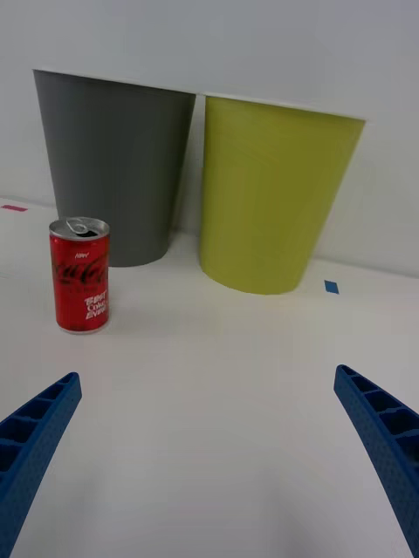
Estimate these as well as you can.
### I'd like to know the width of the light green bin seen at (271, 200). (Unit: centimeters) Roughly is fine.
Around 16cm, I'd say.

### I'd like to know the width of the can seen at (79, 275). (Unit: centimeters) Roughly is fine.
Around 5cm, I'd say.

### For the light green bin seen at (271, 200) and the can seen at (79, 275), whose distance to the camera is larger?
The light green bin is more distant.

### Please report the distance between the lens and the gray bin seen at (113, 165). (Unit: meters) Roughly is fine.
About 0.40m.

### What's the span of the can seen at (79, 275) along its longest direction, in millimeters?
Maybe 111mm.

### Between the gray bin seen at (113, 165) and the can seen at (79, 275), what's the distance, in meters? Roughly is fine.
0.16m or so.

